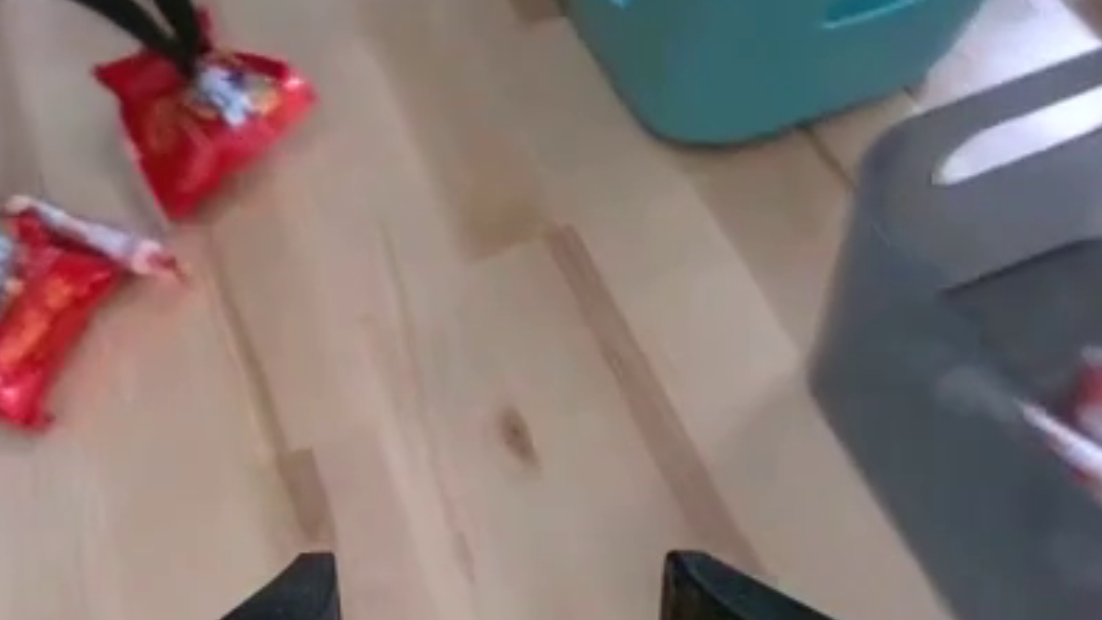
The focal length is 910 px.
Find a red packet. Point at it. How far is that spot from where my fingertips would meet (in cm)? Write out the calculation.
Where the fingertips would meet: pixel (526, 604), depth: about 10.9 cm
Red packet: pixel (210, 121), depth: about 32.0 cm
Ahead = object depth - fingertip depth = 32.0 - 10.9 = 21.1 cm
Right of the fingertips: about -9.0 cm
Down from the fingertips: about -13.4 cm
Straight-line distance = sqrt(ahead^2 + right^2 + down^2) = sqrt(21.1^2 + (-9.0)^2 + (-13.4)^2) = 26.6 cm
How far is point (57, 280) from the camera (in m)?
0.30
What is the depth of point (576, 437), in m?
0.28
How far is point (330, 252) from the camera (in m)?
0.32
